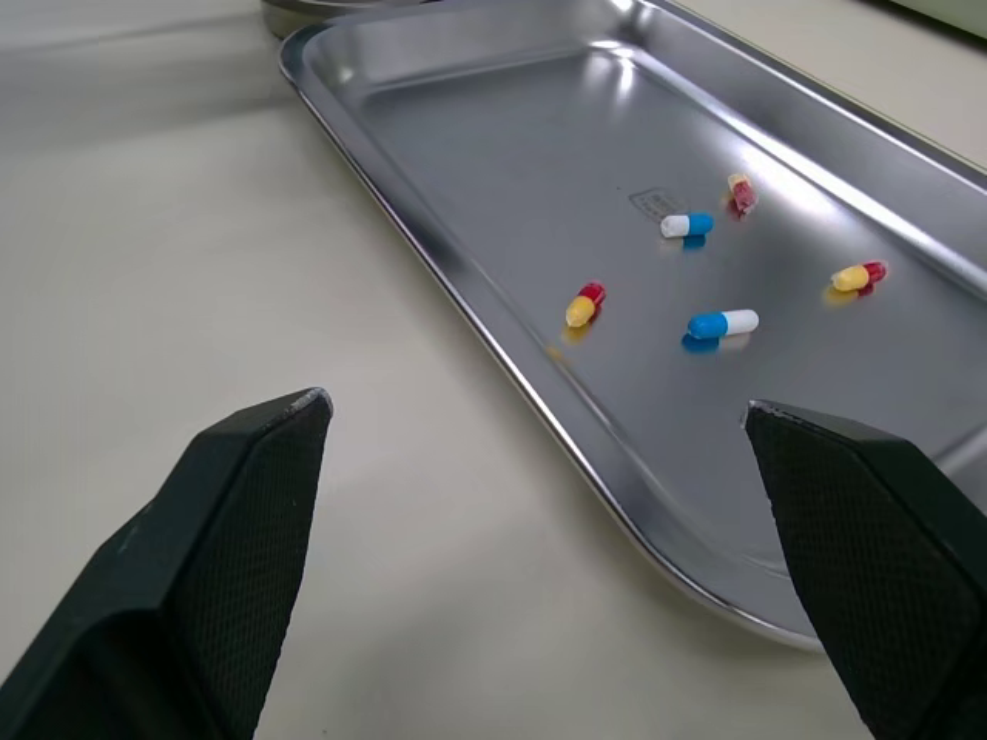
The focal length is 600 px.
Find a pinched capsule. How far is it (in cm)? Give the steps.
Pixel: (869, 273)
Edge pixels: (832, 285), (885, 267)
Apparent size = √((885 - 832)² + (285 - 267)²) = 56 px
Real size ≈ 2.1 cm
Distance from the camera = focal length · real size / apparent size = 600 · 2.1 / 56 = 22.5 cm
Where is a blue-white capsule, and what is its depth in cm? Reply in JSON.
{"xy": [728, 322], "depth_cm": 18.8}
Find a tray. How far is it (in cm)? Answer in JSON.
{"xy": [526, 134], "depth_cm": 26.2}
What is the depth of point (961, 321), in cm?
21.1
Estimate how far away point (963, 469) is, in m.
0.166
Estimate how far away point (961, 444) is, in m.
0.174
